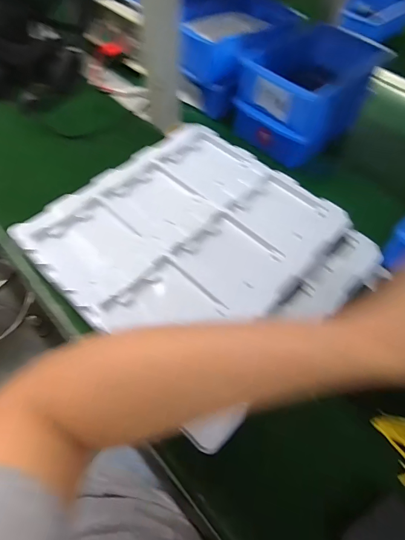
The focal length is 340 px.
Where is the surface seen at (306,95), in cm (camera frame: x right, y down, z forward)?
(14.5, -24.4, 47.4)

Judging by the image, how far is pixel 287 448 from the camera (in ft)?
1.183

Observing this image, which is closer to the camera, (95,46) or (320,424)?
(320,424)

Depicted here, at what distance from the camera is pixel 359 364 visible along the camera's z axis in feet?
0.653

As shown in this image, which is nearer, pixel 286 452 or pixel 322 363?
pixel 322 363

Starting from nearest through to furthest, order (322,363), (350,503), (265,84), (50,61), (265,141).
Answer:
(322,363) → (350,503) → (265,84) → (265,141) → (50,61)

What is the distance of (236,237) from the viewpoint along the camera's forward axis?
0.422 m

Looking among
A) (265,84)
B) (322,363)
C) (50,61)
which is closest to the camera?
(322,363)

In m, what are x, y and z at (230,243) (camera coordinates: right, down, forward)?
(0.034, -0.032, 0.417)

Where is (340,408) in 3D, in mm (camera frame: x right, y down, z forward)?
(136, 136, 339)

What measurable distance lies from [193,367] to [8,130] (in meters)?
0.454

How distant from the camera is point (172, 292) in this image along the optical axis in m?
0.379

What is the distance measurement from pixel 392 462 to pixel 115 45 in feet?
2.521

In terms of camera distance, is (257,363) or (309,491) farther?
(309,491)

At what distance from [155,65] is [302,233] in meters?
0.340

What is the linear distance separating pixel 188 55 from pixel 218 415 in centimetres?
51.3

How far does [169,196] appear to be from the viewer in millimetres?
456

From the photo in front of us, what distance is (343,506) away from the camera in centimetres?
30.8

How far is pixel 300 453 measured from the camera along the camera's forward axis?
0.350m

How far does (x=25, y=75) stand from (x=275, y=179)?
478 mm

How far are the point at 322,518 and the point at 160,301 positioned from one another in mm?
253

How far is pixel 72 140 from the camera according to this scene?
0.528 meters

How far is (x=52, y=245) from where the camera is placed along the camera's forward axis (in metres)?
0.400
